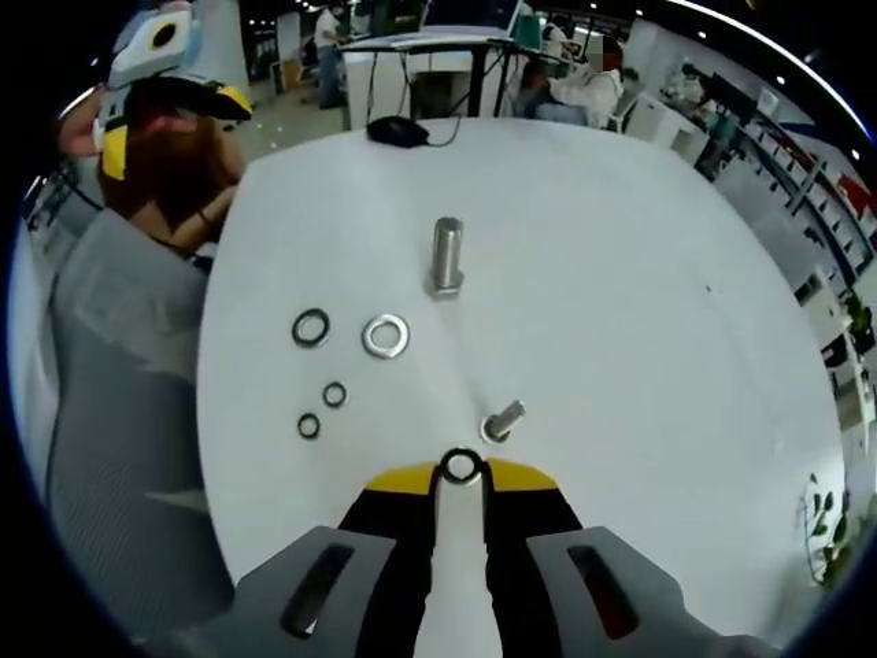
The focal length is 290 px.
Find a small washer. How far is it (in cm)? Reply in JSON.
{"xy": [385, 321], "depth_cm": 22.1}
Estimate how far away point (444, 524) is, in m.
0.15
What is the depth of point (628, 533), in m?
0.15
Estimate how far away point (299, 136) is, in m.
2.06
